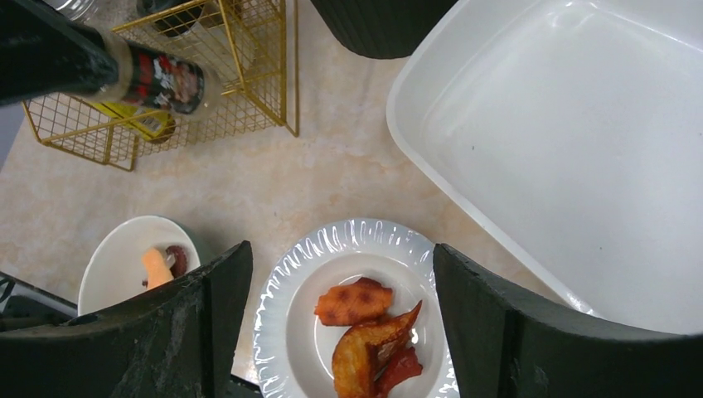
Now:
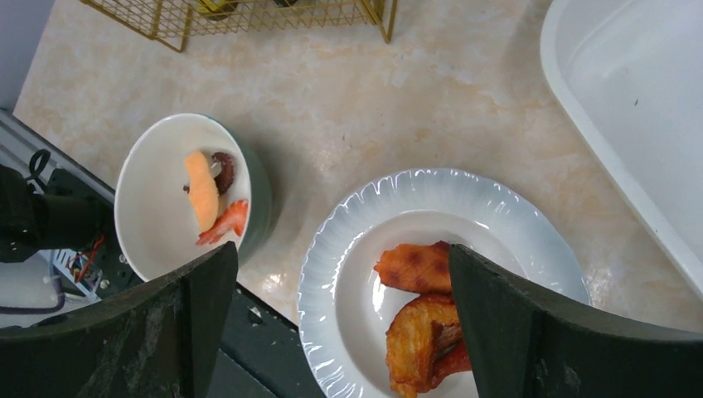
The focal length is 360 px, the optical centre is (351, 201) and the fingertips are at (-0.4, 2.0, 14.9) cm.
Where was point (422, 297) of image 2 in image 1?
[354, 326]
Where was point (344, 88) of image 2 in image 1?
[269, 175]
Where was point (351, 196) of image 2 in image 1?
[288, 253]
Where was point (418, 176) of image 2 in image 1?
[338, 227]
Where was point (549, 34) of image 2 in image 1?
[390, 114]
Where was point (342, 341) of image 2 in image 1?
[293, 374]
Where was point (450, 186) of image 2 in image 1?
[364, 231]
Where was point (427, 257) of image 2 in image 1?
[353, 292]
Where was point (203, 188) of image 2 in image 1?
[160, 279]
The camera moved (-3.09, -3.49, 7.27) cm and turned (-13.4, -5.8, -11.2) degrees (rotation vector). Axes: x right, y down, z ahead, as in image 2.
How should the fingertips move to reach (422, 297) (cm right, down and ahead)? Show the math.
In image 1: (354, 326)
Lens distortion: small
Corrected for the turn = (354, 326) rotated by (13.4, 5.8, 11.2) degrees = (374, 240)
Shift in y = 240 - 297 = -57 px
Pixels from centre = 240 - 201 = 39 px
Depth = (focal length · move down - pixels from centre · move ahead) / shift = (360 · (-3.49) - 39 · 7.27) / (-57) = (-1256.4 - 283.53) / (-57) = -1539.93 / (-57) = 27.0 cm
Right of the camera = (x - centre x) · depth / focal length = (422 - 351) · 27.0 / 360 = 5.3 cm
Down from the camera = (y - centre y) · depth / focal length = (297 - 201) · 27.0 / 360 = 7.2 cm
From the fingertips = (right, down, depth) - fingertips = (5.3, 7.2, 27.0) - (-0.4, 2.0, 14.9) = (5.7, 5.2, 12.1) cm
Between the fingers? no
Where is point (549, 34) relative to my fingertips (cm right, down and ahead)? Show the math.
In image 1: (390, 114)
Lens distortion: small
Corrected for the turn = (390, 114) rotated by (13.4, 5.8, 11.2) degrees = (459, 30)
Shift in x = 459 - 549 = -90 px
Pixels from centre = 459 - 351 = 108 px
Depth = (focal length · move right - pixels from centre · move ahead) / shift = (360 · (-3.09) - 108 · 7.27) / (-90) = (-1112.4 - 785.16) / (-90) = -1897.56 / (-90) = 21.1 cm
Right of the camera = (x - centre x) · depth / focal length = (549 - 351) · 21.1 / 360 = 11.6 cm
Down from the camera = (y - centre y) · depth / focal length = (34 - 201) · 21.1 / 360 = -9.8 cm
From the fingertips = (right, down, depth) - fingertips = (11.6, -9.8, 21.1) - (-0.4, 2.0, 14.9) = (12.0, -11.8, 6.2) cm
Between the fingers? no
